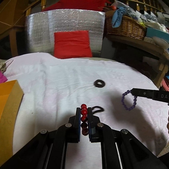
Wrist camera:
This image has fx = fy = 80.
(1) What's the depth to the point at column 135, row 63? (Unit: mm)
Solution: about 805 millimetres
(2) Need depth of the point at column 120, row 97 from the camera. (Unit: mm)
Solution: about 267 millimetres
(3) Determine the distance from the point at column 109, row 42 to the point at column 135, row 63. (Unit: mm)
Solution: about 453 millimetres
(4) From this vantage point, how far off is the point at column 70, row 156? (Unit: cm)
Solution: about 11.1 centimetres
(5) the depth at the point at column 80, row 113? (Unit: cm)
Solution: about 10.6 centimetres
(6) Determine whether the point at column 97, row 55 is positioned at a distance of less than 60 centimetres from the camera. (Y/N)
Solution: N
